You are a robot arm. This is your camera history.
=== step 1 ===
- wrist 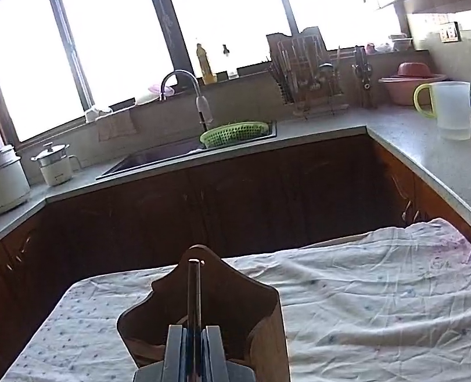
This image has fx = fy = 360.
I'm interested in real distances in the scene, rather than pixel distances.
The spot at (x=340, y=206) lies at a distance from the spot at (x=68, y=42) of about 1.7 metres.
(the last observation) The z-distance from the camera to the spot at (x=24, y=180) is 1.4 metres.
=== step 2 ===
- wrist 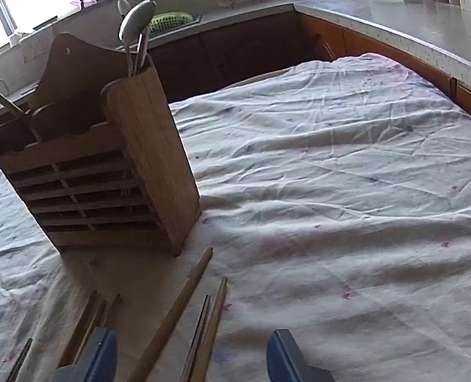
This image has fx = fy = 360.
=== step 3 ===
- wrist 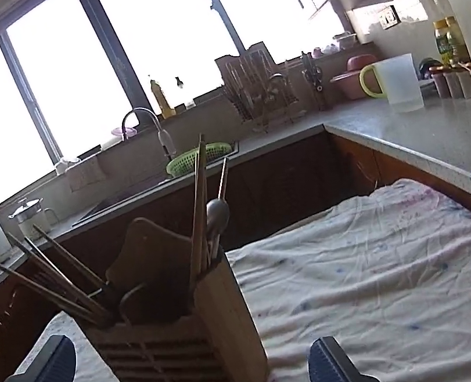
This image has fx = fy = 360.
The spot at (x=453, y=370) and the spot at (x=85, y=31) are 2.1 metres apart.
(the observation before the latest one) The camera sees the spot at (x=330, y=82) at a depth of 0.5 metres.
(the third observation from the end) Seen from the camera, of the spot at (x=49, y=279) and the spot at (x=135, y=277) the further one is the spot at (x=49, y=279).
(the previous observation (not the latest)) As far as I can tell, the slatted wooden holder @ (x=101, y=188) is 0.2 metres from the camera.
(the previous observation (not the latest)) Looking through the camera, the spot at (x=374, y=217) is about 0.2 metres away.
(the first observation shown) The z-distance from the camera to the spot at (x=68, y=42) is 1.8 metres.
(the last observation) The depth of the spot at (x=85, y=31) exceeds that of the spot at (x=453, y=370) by 1.5 metres.
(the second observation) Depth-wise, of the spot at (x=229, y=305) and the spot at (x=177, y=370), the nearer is the spot at (x=177, y=370).
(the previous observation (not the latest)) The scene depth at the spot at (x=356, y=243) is 0.2 metres.
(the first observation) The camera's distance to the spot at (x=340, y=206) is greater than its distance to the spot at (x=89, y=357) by 0.8 metres.
